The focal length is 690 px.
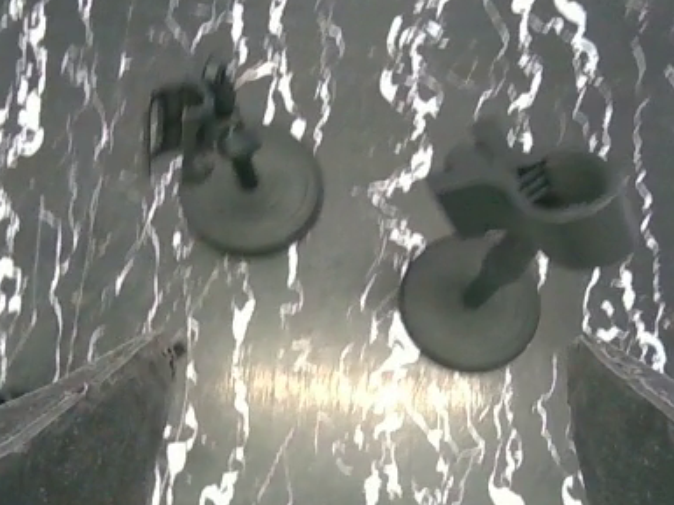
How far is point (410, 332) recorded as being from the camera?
526 mm

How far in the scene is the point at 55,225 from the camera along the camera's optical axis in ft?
1.826

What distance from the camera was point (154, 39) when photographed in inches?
23.71

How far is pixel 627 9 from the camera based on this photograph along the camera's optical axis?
0.613m

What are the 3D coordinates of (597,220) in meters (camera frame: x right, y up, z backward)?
(0.111, 0.014, -0.287)

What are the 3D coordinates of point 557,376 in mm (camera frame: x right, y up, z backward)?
(171, -96, -523)

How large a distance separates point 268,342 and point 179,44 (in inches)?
10.68

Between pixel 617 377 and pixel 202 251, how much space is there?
1.519 feet

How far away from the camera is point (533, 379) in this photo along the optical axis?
52.2cm

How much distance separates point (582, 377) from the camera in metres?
0.135

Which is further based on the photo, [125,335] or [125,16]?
[125,16]

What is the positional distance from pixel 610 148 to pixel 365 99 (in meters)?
0.214

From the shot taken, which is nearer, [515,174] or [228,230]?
[515,174]

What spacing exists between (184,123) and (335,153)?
222mm

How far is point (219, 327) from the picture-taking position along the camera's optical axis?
1.753 ft

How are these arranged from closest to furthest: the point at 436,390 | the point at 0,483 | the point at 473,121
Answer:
the point at 0,483, the point at 436,390, the point at 473,121

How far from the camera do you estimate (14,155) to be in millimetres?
573

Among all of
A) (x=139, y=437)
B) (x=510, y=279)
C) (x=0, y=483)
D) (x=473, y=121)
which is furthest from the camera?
(x=473, y=121)

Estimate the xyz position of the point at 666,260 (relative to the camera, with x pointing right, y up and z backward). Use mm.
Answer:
(270, -6, -548)

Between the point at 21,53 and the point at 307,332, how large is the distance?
34.4 centimetres

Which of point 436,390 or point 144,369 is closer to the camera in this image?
point 144,369

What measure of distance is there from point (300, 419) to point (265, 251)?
0.132 m

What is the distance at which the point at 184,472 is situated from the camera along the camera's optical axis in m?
0.505
